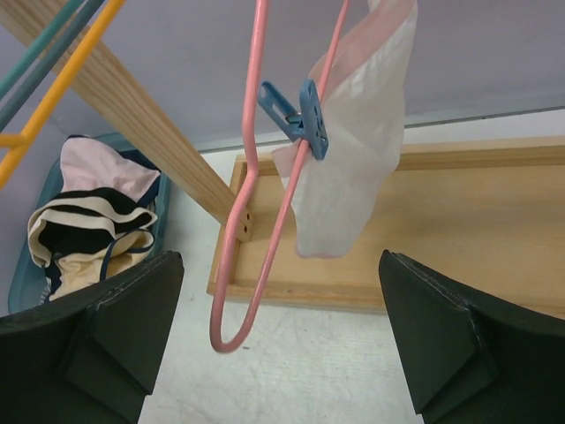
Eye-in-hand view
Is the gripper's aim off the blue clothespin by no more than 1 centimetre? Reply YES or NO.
NO
